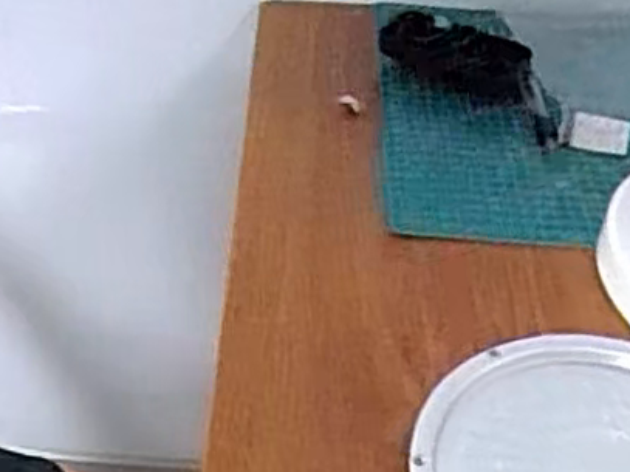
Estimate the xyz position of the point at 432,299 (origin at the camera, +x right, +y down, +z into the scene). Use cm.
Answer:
(6.6, 3.5, 58.4)

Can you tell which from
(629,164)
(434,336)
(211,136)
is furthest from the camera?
(211,136)

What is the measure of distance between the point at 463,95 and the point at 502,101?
1.09 inches

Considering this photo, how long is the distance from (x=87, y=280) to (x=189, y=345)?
12.2cm

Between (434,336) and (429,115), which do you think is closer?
(434,336)

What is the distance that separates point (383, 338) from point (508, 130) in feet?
0.722

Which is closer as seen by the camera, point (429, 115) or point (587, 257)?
point (587, 257)

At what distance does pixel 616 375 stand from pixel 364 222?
189mm

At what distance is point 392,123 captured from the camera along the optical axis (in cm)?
72.3

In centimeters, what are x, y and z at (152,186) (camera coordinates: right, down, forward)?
(-14.8, -4.6, 93.6)

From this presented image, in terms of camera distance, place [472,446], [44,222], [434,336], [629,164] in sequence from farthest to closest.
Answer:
[44,222], [629,164], [434,336], [472,446]

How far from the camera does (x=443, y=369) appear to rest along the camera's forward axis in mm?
540

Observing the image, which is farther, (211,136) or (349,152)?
(211,136)

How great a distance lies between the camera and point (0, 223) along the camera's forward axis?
1.004 metres

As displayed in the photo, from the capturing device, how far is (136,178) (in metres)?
0.935

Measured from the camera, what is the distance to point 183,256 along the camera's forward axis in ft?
3.229

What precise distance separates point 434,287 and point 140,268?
482mm

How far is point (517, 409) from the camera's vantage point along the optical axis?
0.521 metres

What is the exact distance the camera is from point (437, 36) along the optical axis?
773 millimetres

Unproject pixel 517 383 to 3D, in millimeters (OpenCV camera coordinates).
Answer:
(103, 74, 534)

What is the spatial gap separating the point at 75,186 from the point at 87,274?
0.114 meters

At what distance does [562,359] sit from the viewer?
545mm

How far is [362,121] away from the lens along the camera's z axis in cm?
72.2
